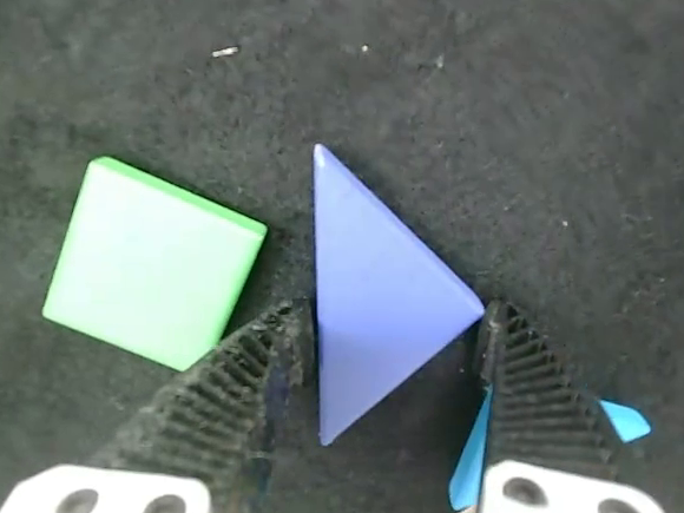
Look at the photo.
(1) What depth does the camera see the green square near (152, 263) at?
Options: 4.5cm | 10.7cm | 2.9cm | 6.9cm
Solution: 10.7cm
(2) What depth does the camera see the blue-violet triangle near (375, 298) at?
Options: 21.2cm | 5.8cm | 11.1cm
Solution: 11.1cm
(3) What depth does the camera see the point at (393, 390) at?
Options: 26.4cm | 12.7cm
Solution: 12.7cm
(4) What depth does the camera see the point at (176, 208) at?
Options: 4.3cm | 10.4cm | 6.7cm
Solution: 10.4cm
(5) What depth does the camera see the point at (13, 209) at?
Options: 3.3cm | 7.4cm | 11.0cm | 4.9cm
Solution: 11.0cm
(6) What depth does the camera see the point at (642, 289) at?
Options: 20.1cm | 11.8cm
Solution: 11.8cm
